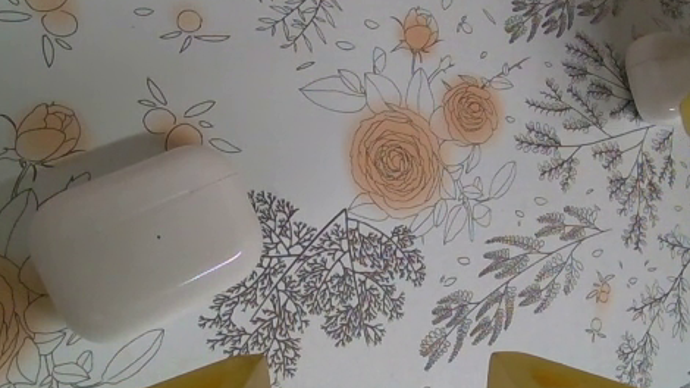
Q: What does the white charging case at (x=137, y=246) measure across?
A: 2.3 in
Q: I'd like the distance from the camera to the white charging case at (x=137, y=246).
A: 6.1 in
